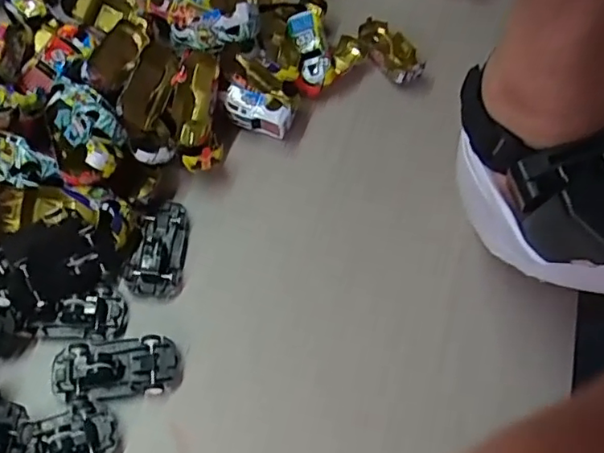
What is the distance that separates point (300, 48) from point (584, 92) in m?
0.253

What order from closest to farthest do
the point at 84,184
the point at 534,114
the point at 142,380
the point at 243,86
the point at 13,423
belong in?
the point at 534,114, the point at 13,423, the point at 142,380, the point at 84,184, the point at 243,86

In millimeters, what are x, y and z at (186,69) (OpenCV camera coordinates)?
(-78, -106, 380)

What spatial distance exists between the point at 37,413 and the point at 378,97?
309 mm

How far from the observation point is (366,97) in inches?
16.95

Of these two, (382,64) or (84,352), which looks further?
(382,64)

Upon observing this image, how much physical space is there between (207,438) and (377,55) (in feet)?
0.978

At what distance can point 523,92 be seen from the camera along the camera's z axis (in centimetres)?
20.4

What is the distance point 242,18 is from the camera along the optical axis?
37.5 cm

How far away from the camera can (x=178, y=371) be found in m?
0.301

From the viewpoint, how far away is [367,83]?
43.6 cm

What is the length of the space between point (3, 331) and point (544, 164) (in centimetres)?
26.6

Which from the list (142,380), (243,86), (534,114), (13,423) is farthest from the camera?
(243,86)

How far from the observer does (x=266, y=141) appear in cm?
39.8

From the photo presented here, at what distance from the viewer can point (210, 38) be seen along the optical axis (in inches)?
15.20

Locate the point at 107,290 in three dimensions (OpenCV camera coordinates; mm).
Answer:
(-111, 37, 317)

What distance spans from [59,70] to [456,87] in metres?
0.260

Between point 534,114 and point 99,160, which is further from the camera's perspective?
point 99,160

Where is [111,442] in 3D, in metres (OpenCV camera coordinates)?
(-0.094, 0.107, 0.277)

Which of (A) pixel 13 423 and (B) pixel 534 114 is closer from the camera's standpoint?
(B) pixel 534 114

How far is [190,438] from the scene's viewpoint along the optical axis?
29.0 cm

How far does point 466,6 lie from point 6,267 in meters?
0.439

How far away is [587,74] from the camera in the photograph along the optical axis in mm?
190
